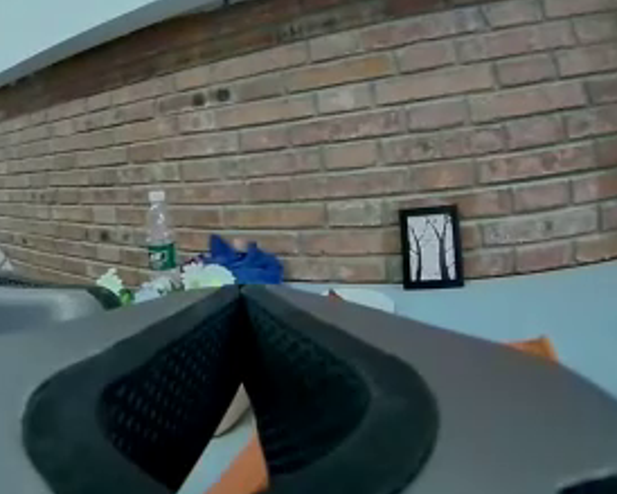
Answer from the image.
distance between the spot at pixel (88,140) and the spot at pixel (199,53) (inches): 19
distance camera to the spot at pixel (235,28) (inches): 26
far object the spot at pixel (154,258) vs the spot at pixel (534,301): spot at pixel (154,258)
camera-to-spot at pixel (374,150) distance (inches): 26
